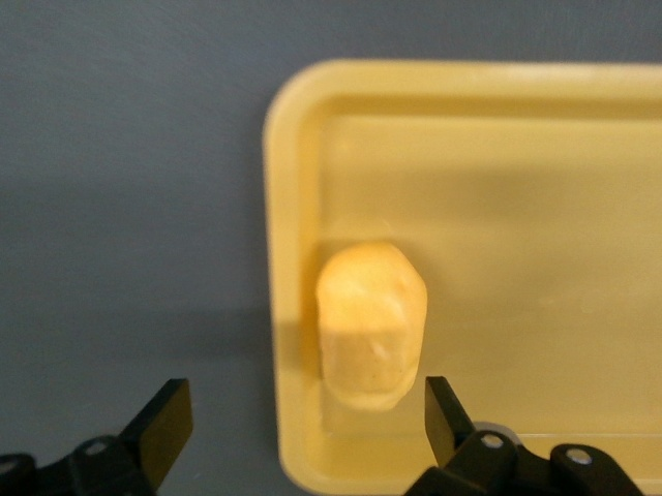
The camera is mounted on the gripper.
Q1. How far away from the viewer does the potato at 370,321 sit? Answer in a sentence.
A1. In camera coordinates, the potato at 370,321 has a depth of 20.8 cm.

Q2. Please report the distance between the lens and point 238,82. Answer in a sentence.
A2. Point 238,82 is at a depth of 21.1 cm.

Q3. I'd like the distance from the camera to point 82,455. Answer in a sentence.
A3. Point 82,455 lies at roughly 10.2 cm from the camera.

